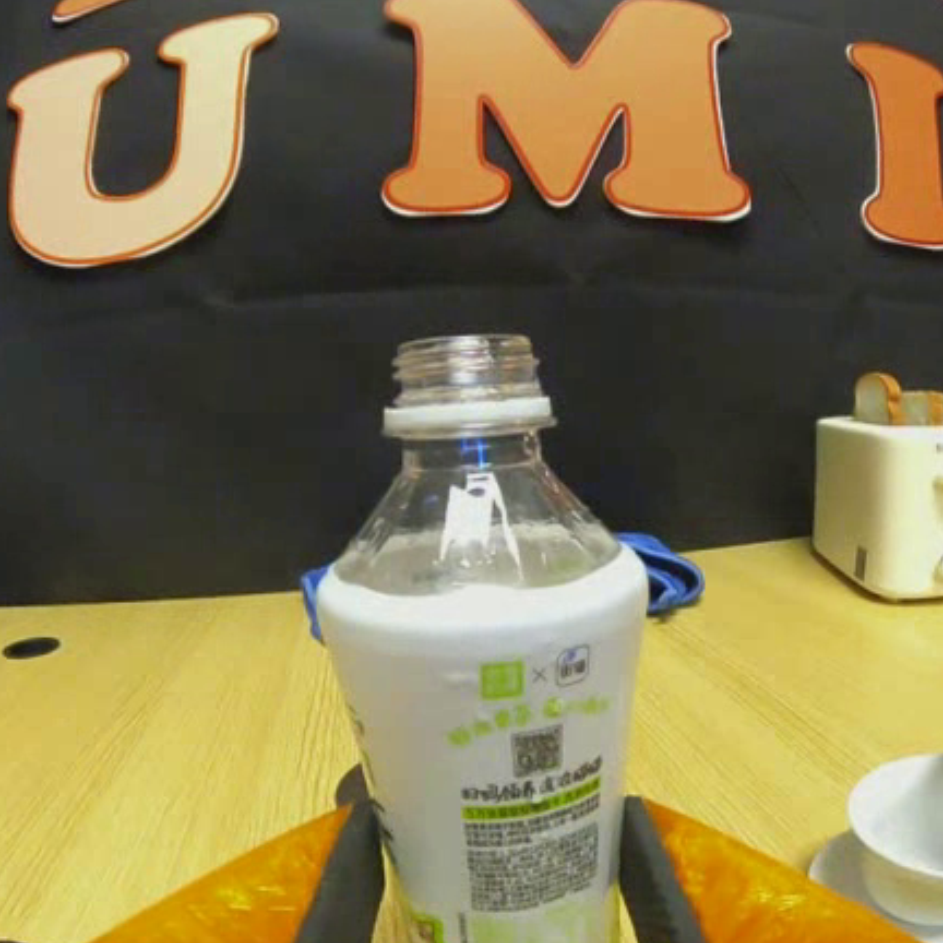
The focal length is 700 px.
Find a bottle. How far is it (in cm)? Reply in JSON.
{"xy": [481, 590], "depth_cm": 10.1}
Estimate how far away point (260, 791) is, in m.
0.298
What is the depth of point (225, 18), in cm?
49.6
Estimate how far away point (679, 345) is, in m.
0.638
